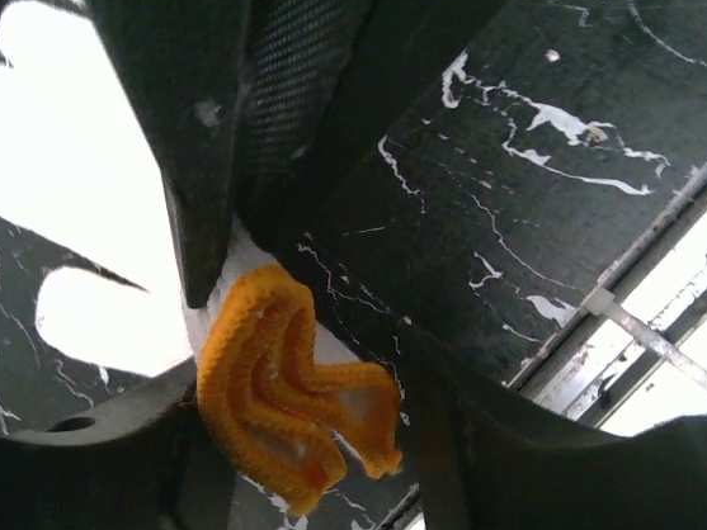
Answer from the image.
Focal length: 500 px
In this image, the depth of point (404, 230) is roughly 167 mm.
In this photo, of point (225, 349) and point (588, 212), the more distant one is point (588, 212).
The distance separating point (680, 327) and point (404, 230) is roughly 85 mm.
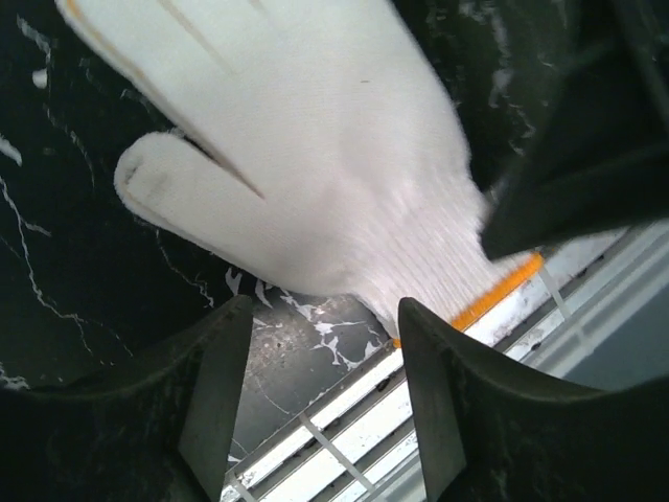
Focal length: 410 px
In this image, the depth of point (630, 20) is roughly 124 mm.
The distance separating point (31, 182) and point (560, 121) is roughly 216 mm.
